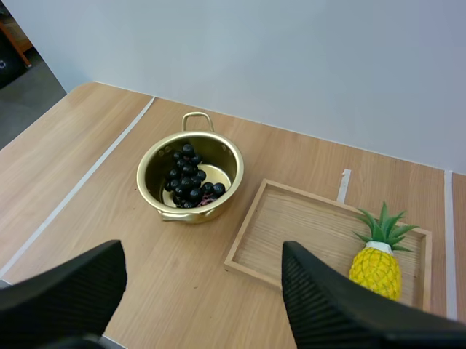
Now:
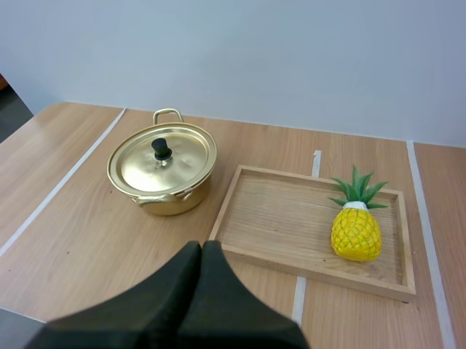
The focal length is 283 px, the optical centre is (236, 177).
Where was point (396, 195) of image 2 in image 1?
[424, 235]
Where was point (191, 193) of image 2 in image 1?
[214, 209]
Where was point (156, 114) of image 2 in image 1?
[186, 116]
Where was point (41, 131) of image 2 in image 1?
[71, 114]
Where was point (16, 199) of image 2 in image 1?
[46, 185]
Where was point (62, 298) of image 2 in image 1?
hidden
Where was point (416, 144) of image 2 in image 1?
[455, 175]
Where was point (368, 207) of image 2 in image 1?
[392, 249]
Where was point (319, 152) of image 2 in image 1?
[348, 171]
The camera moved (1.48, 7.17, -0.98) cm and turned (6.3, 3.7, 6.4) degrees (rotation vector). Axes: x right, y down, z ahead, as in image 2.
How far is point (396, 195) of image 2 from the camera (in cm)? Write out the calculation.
Match in image 1: (424, 235)
Lens distortion: small
Without the rotation = (424, 235) rotated by (-6.3, -3.7, -6.4) degrees = (410, 245)
Disparity in y = 245 - 195 = 50 px
Pixels from centre = 245 - 177 = 68 px
Depth = (focal length · move down - pixels from centre · move ahead) / disparity = (283 · 7.17 - 68 · (-0.98)) / 50 = (2029.11 - (-66.64)) / 50 = 2095.75 / 50 = 41.9 cm
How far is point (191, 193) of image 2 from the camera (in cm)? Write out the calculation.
Match in image 1: (214, 209)
Lens distortion: small
Without the rotation = (214, 209) rotated by (-6.3, -3.7, -6.4) degrees = (200, 245)
Disparity in y = 245 - 193 = 52 px
Pixels from centre = 245 - 177 = 68 px
Depth = (focal length · move down - pixels from centre · move ahead) / disparity = (283 · 7.17 - 68 · (-0.98)) / 52 = (2029.11 - (-66.64)) / 52 = 2095.75 / 52 = 40.3 cm
